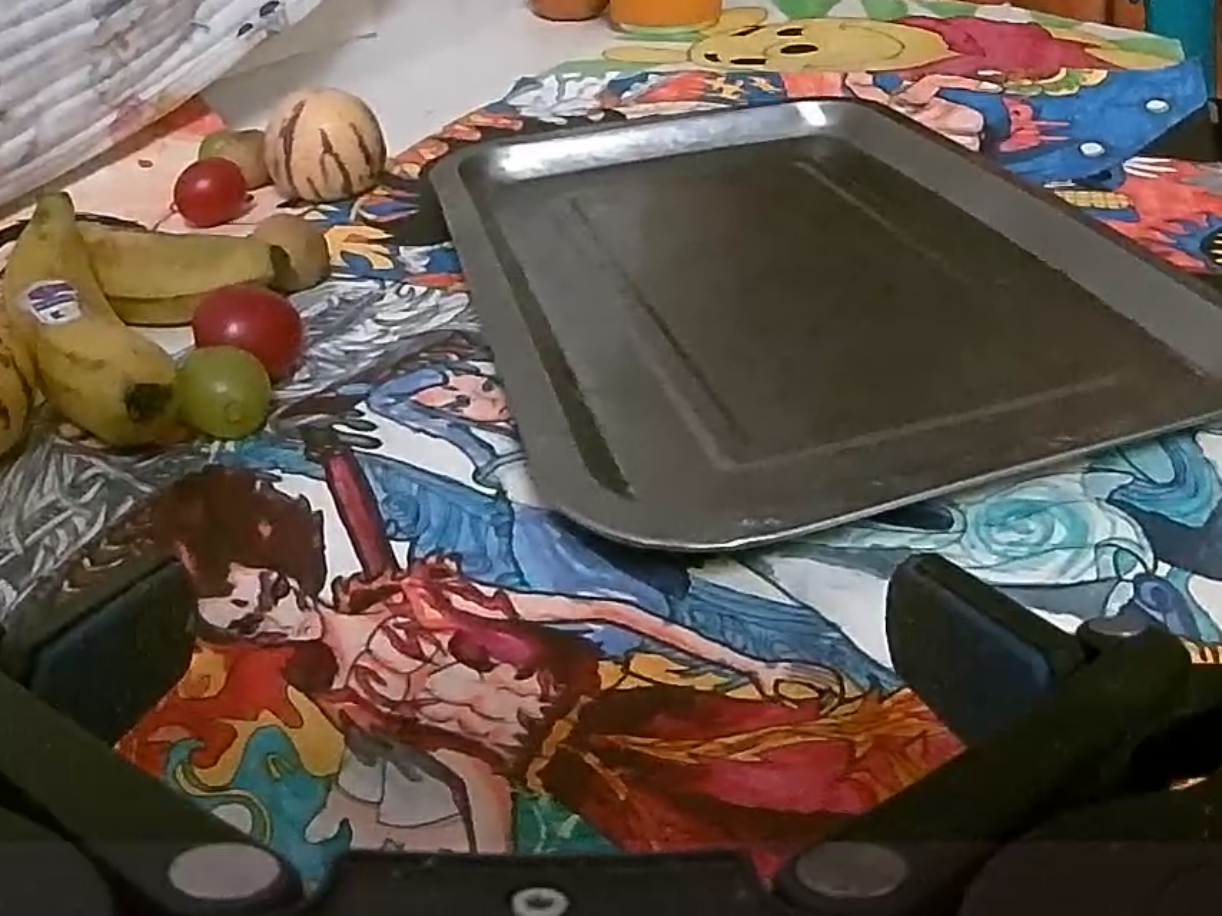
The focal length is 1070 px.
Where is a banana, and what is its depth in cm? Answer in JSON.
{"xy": [150, 271], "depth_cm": 34.0}
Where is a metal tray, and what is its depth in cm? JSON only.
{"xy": [754, 322], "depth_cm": 31.7}
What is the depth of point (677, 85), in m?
0.55
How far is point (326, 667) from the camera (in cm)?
19.3
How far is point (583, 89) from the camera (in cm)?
58.2
